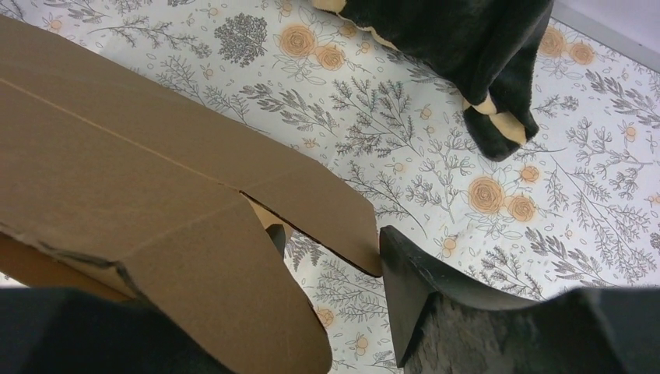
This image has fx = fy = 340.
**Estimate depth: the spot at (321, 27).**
About 37.2 cm from the camera.

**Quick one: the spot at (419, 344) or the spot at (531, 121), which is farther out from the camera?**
The spot at (531, 121) is more distant.

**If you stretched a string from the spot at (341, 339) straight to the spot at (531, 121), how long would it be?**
Somewhere around 28.4 cm.

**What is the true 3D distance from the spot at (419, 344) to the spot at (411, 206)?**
Around 26.8 cm.

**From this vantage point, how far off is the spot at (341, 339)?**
32.1 cm from the camera.

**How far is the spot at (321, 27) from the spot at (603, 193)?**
About 35.8 cm apart.

